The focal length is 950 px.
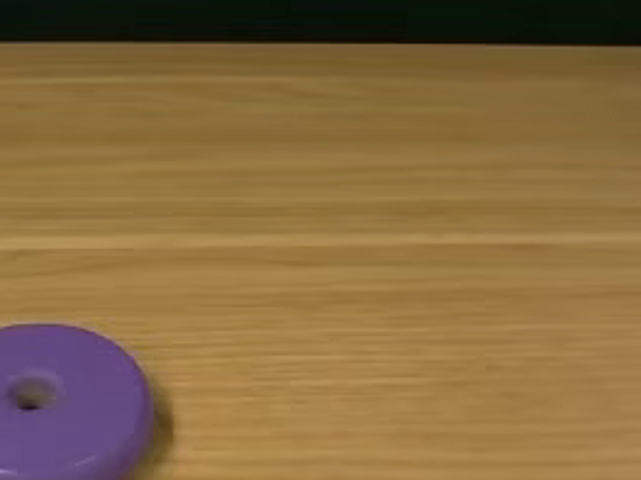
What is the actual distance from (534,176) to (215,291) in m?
0.194

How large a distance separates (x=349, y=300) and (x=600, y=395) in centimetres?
10.0

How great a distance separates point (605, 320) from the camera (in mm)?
403

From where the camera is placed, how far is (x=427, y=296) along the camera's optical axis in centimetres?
40.1

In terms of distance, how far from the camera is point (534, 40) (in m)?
0.731

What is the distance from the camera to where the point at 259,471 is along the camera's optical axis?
0.305 meters

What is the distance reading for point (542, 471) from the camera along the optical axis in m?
0.324

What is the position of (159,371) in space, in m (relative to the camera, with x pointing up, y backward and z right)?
(-0.048, -0.340, -0.058)

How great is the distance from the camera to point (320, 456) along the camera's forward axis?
0.314 metres

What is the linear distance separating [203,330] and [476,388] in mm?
103

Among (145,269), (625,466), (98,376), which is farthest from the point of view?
(145,269)

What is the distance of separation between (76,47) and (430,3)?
0.853 feet

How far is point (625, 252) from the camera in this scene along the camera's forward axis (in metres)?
0.450

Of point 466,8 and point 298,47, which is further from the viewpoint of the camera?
point 466,8

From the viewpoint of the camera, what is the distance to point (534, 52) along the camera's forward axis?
2.125 feet

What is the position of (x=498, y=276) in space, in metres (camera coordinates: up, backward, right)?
(-0.016, -0.420, 0.074)

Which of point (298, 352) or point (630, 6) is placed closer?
point (298, 352)

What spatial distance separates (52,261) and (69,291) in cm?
2.3

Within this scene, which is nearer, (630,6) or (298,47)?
(298,47)

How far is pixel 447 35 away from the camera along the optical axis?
72.1 centimetres

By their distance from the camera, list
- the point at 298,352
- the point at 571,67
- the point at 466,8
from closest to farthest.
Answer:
the point at 298,352 < the point at 571,67 < the point at 466,8

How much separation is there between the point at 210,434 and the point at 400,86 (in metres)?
0.316

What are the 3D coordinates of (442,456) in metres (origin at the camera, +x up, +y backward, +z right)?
(-0.073, -0.322, 0.040)
